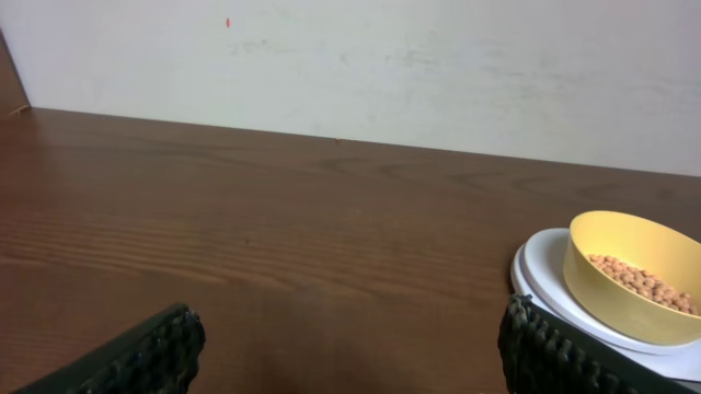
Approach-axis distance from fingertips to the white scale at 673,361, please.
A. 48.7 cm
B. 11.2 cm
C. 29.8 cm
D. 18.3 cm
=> B
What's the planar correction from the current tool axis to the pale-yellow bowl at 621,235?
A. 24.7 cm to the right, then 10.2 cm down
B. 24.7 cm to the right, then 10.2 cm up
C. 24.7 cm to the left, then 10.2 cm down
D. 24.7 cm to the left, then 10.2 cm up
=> A
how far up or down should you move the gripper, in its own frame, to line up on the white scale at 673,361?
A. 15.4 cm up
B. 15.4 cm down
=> B
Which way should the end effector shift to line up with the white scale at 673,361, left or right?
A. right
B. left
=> A
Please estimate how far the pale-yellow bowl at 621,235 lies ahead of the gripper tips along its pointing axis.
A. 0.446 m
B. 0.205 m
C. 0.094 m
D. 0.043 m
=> B
